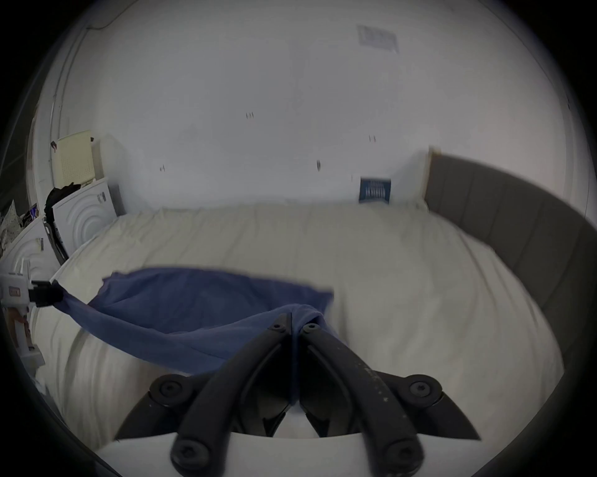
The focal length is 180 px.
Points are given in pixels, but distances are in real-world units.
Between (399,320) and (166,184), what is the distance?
52.52 inches

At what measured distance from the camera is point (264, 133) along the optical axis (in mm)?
773

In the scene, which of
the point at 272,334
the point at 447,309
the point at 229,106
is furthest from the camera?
the point at 229,106

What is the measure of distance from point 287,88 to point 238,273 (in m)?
0.86

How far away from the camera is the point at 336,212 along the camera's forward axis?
707 millimetres

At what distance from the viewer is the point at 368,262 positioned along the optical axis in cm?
40.4

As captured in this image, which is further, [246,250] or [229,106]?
[229,106]

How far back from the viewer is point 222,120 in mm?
737

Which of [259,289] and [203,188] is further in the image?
[203,188]

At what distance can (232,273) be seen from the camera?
0.36 m

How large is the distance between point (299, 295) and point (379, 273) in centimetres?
19.1

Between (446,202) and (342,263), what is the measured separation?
0.60 meters

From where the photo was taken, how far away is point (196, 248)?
0.49 m

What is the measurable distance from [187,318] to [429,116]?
4.208ft

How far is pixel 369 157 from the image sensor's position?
0.80 meters

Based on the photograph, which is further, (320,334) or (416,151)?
(416,151)

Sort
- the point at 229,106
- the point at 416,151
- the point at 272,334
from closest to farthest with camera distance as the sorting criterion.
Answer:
the point at 272,334
the point at 229,106
the point at 416,151

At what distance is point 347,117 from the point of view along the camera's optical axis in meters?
0.71

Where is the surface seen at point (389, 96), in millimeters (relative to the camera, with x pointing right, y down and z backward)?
(456, -721, -620)

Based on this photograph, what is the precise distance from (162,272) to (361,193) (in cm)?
92.8

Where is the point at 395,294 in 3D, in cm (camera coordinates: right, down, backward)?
(19.2, 11.0, -30.8)

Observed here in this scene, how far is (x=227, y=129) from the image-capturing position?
762 mm

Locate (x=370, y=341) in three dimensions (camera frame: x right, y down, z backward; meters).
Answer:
(0.112, 0.162, -0.233)
